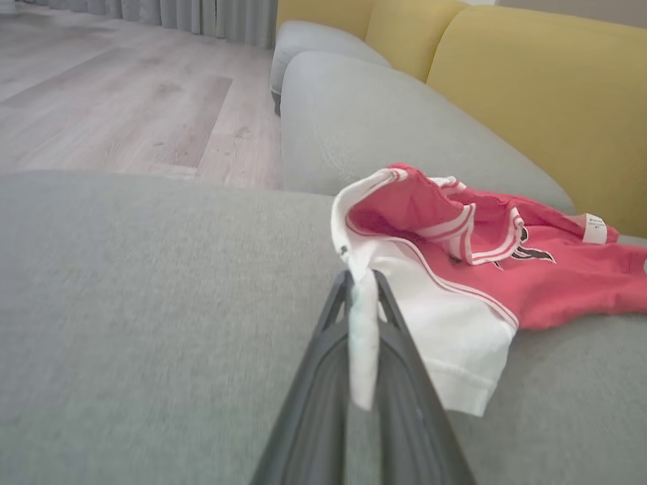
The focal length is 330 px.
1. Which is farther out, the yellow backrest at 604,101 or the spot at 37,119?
the spot at 37,119
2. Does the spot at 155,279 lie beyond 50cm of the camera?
no
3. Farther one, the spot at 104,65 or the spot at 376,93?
the spot at 104,65
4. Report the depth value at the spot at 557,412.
18cm
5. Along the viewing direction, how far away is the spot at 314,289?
23cm
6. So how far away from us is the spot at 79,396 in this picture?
16cm
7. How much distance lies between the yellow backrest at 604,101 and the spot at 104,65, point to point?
216cm
